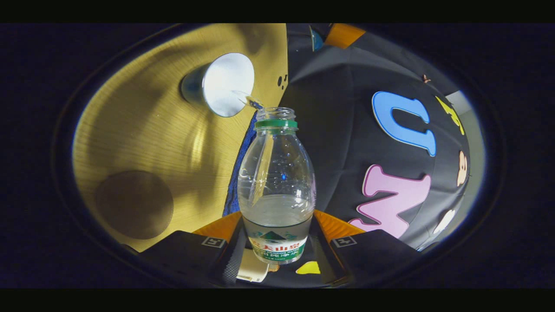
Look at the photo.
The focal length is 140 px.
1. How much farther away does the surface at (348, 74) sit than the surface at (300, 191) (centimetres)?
29.9 cm behind.
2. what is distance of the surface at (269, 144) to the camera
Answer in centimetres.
Somewhere near 10.1 cm.
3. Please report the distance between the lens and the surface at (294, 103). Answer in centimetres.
Estimated at 52.2 cm.
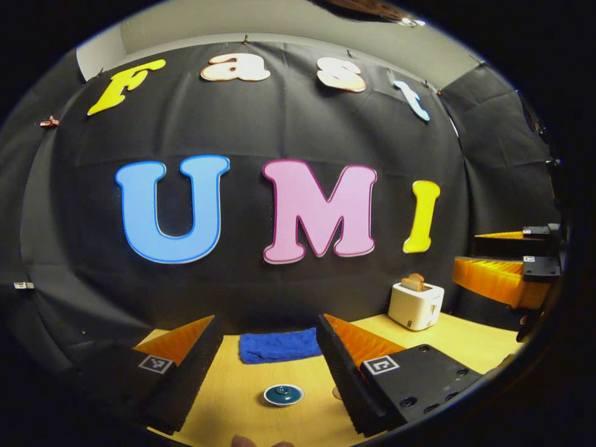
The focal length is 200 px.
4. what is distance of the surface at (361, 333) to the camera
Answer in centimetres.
Somewhere near 10.9 cm.
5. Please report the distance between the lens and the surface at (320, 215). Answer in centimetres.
Estimated at 53.8 cm.
